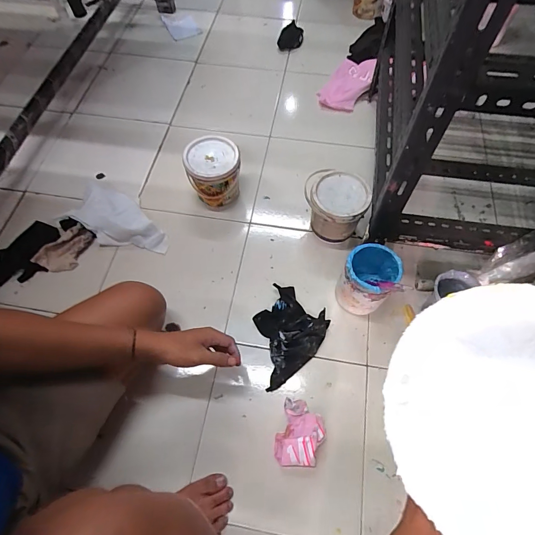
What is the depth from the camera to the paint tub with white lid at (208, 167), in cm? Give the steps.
Edges: (212, 135), (212, 208)
Actual size across the line of sight ≈ 17.8 cm
Size in pixels = 208 - 135 = 73 px
Focal length ≈ 330 px
Depth = focal length · actual size / size in pixels = 330 · 17.8 / 73 = 80.5 cm
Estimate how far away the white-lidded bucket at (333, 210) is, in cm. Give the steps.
Edges: (337, 170), (337, 243)
Actual size across the line of sight ≈ 16.6 cm
Size in pixels = 243 - 170 = 73 px
Depth = focal length · actual size / size in pixels = 330 · 16.6 / 73 = 75.0 cm
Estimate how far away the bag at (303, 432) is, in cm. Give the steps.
Edges: (299, 399), (299, 466)
Actual size across the line of sight ≈ 12.0 cm
Size in pixels = 466 - 399 = 67 px
Depth = focal length · actual size / size in pixels = 330 · 12.0 / 67 = 59.1 cm
